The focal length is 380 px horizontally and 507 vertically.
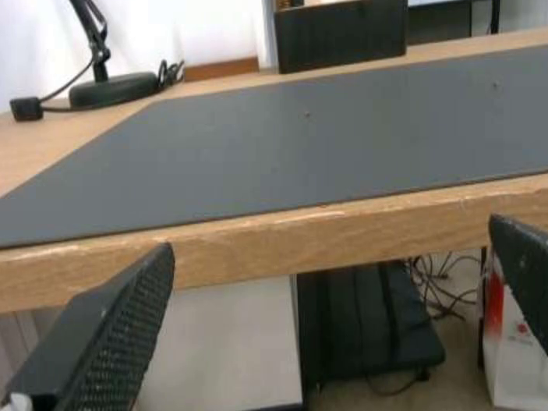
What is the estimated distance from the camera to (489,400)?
3.341 feet

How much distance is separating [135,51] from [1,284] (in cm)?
64.4

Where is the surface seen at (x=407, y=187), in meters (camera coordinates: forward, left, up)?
(0.200, -0.072, 0.007)

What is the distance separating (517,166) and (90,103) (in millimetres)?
619

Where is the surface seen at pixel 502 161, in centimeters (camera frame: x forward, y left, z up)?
(20.6, -12.9, 1.8)

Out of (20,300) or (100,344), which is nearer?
(100,344)

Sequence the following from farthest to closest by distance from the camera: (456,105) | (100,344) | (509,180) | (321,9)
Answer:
(321,9)
(456,105)
(509,180)
(100,344)

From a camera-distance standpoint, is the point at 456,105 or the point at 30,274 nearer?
the point at 30,274

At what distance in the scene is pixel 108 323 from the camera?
0.258 ft

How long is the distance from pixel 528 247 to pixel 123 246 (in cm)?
18.7

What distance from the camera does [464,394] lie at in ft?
3.42

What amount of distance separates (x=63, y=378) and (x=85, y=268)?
6.45 inches

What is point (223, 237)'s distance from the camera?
0.20 metres

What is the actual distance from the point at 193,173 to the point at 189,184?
0.066 ft

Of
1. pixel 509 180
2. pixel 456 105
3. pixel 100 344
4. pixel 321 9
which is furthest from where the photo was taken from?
pixel 321 9

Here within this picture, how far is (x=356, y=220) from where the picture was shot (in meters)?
0.19

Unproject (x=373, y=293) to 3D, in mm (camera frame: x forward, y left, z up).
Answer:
(1227, -329, -218)

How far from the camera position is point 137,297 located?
8.8 centimetres

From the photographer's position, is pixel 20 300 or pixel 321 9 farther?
pixel 321 9

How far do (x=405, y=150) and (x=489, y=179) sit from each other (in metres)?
0.06

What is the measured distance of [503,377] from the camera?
3.292ft

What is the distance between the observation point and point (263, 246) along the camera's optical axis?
0.20 m

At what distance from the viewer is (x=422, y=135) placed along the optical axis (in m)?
0.27
